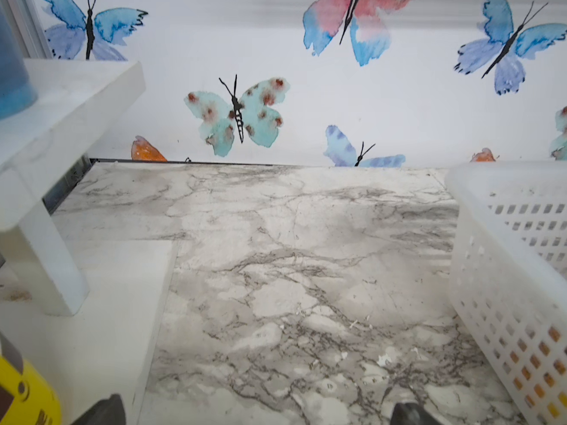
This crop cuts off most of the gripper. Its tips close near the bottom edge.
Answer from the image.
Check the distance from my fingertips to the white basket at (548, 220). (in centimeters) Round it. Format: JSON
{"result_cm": 29}

